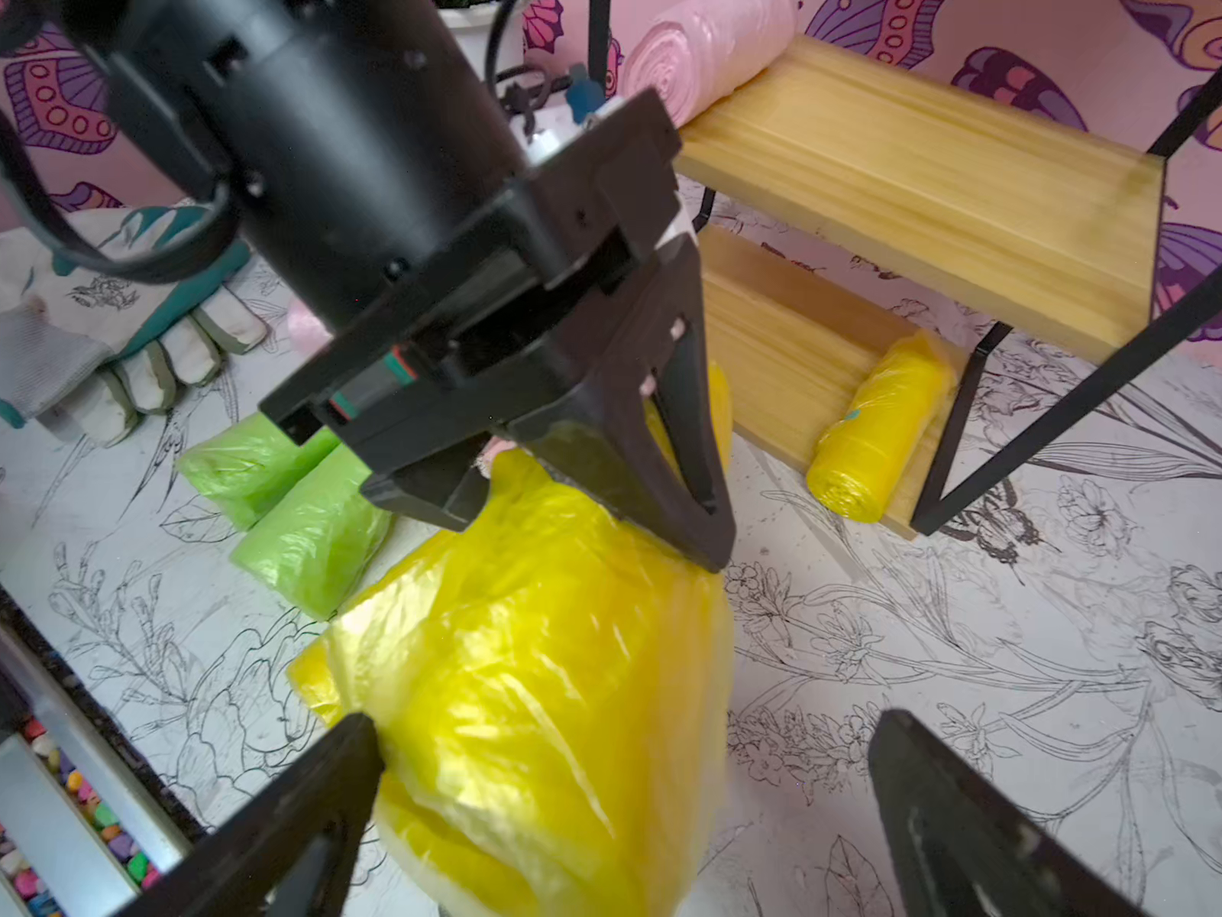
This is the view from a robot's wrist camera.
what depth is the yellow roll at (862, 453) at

33.5 cm

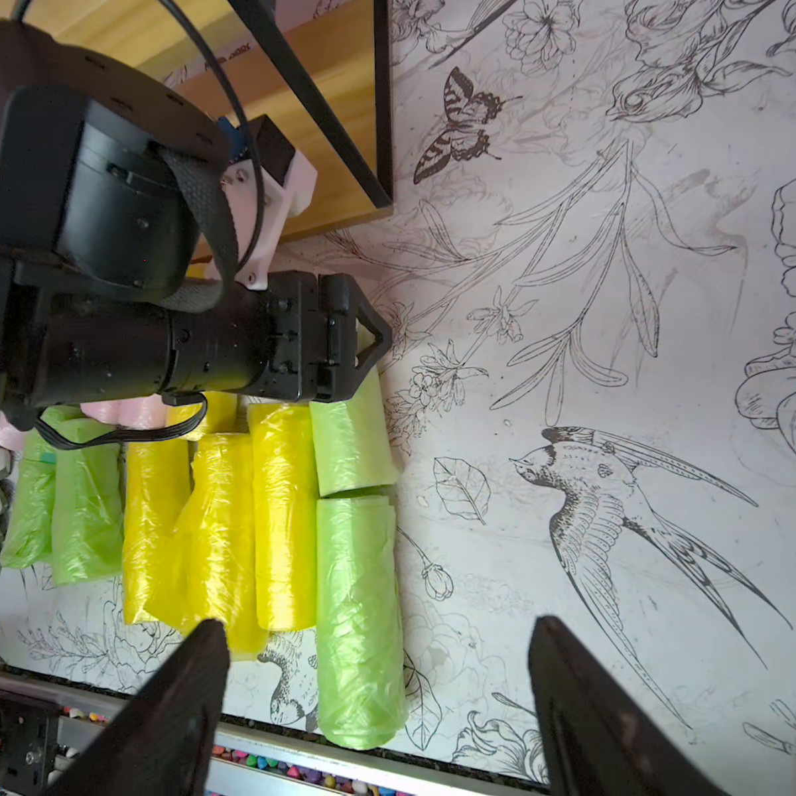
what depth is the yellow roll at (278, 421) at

31.9 cm

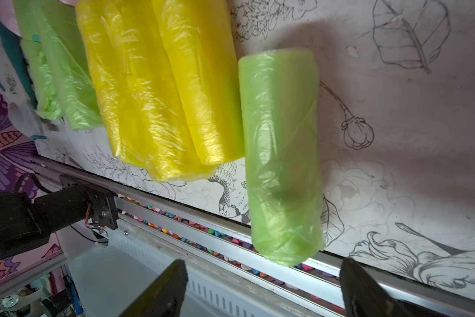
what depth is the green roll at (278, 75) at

11.1 cm

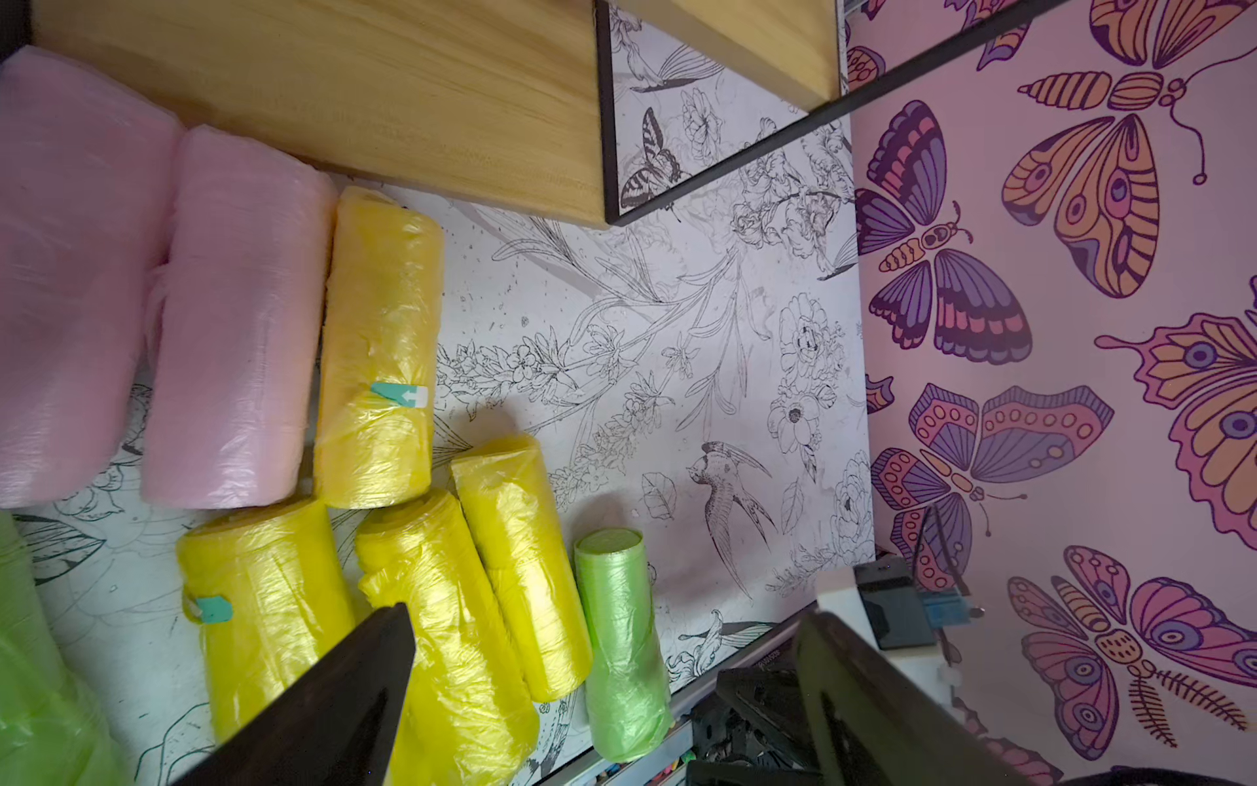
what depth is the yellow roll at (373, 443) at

20.3 cm

